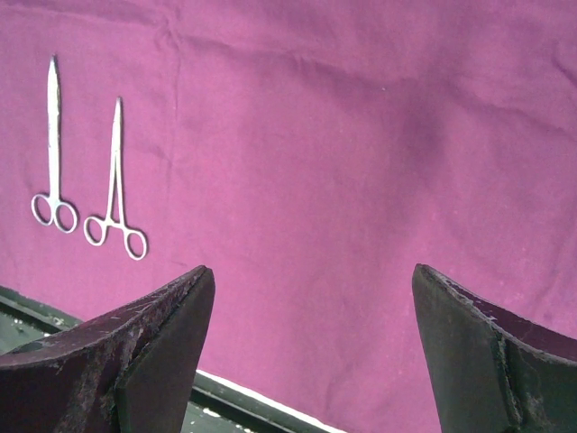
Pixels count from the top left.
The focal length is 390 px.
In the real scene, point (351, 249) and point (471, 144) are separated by 11 cm, point to point.
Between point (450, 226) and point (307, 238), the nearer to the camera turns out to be point (450, 226).
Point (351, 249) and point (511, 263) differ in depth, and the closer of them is point (511, 263).
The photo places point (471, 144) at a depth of 24 cm.
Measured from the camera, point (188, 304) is 12 cm away.
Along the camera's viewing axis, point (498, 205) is 24 cm out.
